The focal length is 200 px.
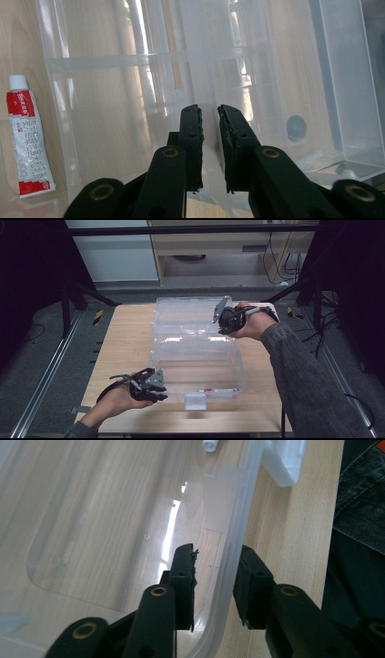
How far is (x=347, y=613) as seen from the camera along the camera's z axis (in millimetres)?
243

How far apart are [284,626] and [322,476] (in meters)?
0.18

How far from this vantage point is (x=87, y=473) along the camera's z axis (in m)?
0.20

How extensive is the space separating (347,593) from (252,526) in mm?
172

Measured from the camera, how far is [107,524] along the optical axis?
19.4 cm

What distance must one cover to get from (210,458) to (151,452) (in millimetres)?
63

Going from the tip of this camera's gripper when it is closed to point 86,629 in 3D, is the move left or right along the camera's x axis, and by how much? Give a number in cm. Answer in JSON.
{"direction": "left", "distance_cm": 4.1}

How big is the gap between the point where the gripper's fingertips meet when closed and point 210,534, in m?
0.08

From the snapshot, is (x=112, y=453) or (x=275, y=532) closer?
(x=275, y=532)

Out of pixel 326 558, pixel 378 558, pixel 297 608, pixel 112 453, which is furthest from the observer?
pixel 378 558

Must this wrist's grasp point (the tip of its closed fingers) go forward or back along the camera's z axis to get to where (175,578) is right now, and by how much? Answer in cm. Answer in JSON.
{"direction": "back", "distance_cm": 3.7}

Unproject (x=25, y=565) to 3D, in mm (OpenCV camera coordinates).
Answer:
(-163, 16, 190)

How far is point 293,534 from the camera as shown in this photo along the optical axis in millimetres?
179

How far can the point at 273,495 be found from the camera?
0.19 m

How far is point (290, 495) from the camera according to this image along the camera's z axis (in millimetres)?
186

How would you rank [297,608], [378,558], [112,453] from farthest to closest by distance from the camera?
1. [378,558]
2. [112,453]
3. [297,608]

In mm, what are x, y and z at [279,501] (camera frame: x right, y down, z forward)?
(82, -45, 185)

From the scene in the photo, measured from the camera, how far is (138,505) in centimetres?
19.5

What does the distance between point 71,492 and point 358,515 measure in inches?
13.37

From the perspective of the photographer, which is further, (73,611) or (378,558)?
(378,558)

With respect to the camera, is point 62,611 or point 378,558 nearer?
point 62,611

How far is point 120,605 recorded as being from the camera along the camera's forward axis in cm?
17.9

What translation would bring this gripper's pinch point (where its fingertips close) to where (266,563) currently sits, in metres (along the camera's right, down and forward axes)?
(0.057, 0.006, 0.063)

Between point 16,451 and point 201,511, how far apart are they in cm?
21.8

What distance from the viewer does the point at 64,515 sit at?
199mm

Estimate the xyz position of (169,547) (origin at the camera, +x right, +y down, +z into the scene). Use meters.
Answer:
(-0.022, -0.001, 0.186)

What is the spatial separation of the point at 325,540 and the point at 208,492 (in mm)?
115
